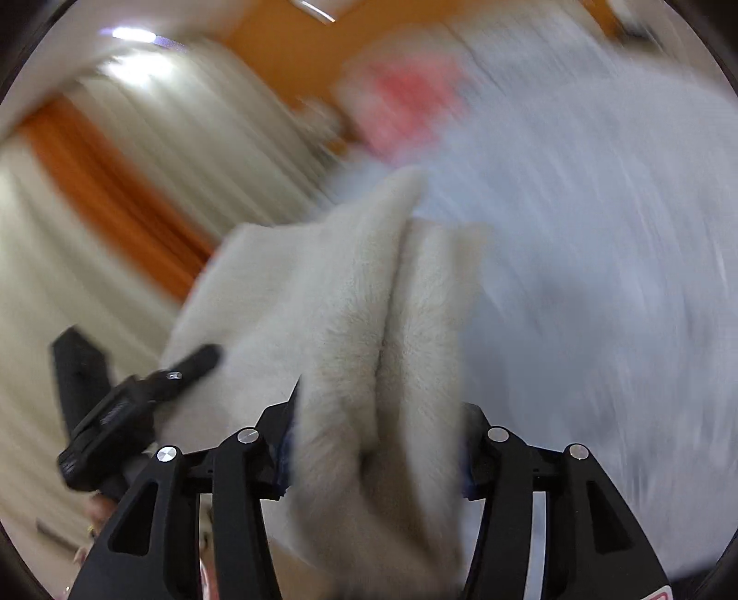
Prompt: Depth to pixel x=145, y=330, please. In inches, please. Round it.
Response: 39

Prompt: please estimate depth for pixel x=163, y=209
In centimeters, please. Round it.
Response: 106

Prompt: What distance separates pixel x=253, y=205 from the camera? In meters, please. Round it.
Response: 1.54

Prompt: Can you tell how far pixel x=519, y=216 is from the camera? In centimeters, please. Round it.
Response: 40

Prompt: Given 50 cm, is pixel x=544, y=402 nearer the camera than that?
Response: Yes

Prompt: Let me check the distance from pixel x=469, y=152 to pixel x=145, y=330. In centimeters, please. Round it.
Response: 143

